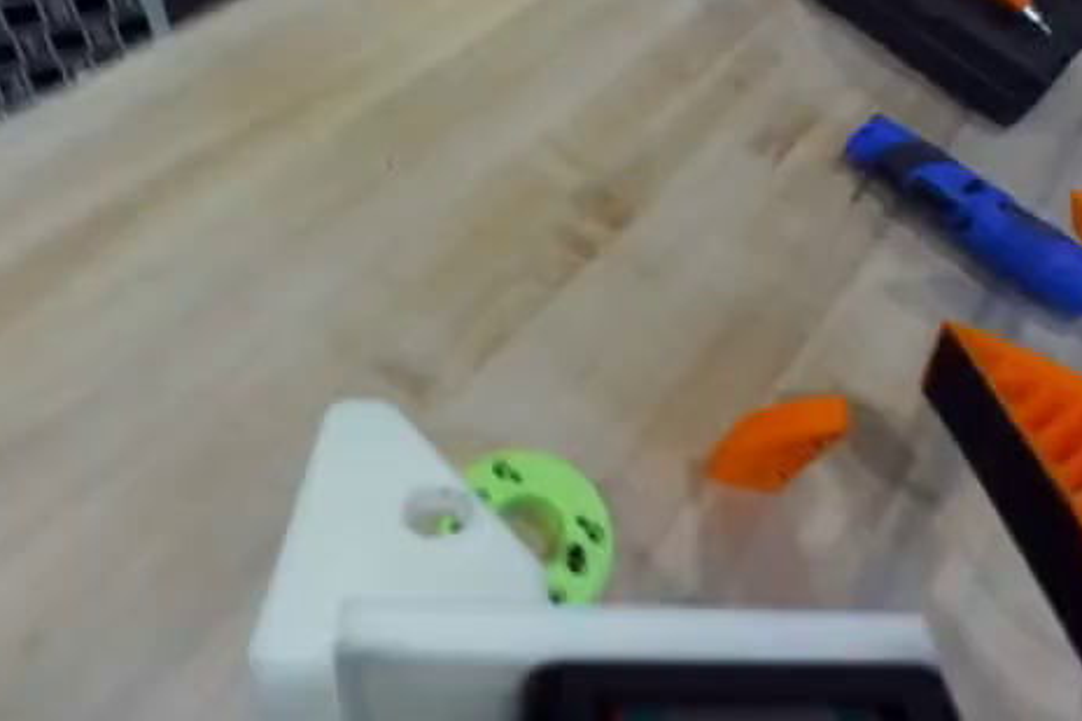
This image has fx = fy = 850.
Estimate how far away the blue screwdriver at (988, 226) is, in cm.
57.5
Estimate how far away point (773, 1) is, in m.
0.738
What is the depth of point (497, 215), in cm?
55.0
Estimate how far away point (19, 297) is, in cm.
45.5
